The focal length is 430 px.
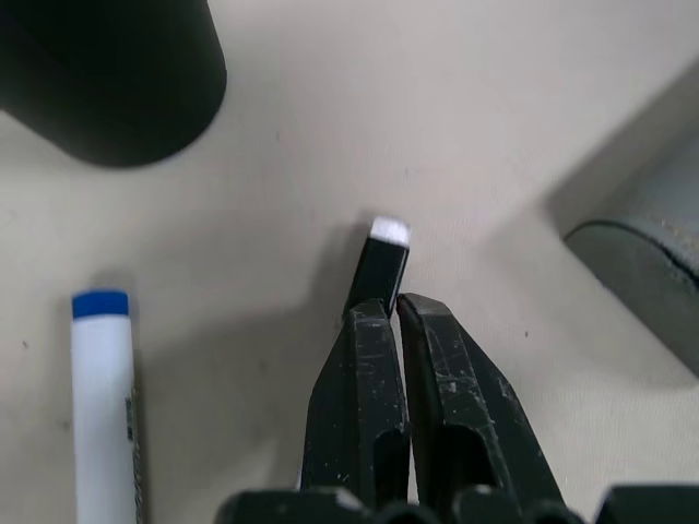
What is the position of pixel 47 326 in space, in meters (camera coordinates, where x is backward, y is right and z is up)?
(-0.116, -0.083, -0.017)

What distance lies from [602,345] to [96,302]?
13.5cm

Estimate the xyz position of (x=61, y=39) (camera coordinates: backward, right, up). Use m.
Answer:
(-0.083, -0.056, 0.044)

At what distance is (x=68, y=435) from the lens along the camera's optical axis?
0.110m

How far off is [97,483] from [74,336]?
3.6 cm

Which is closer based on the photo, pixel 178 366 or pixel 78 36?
pixel 78 36

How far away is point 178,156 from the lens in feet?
0.425

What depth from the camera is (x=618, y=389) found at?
0.116 meters

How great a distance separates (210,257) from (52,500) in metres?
0.072

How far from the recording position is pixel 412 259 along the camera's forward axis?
123 millimetres

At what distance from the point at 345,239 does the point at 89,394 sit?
0.076 metres

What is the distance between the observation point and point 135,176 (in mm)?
127

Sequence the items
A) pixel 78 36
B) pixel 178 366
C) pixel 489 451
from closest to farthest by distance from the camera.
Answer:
pixel 489 451 → pixel 78 36 → pixel 178 366

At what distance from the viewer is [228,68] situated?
138 mm

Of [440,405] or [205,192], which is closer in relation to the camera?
[440,405]

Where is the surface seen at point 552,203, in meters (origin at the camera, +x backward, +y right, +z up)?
(-0.127, 0.060, 0.018)

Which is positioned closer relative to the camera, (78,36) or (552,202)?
(78,36)

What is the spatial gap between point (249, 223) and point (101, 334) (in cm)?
4.8

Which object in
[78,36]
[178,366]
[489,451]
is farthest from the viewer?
[178,366]

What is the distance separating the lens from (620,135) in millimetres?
131

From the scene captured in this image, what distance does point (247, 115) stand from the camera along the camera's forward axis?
0.437 ft

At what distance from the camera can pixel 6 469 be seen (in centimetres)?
10.8

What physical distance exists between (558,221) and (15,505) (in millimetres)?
163
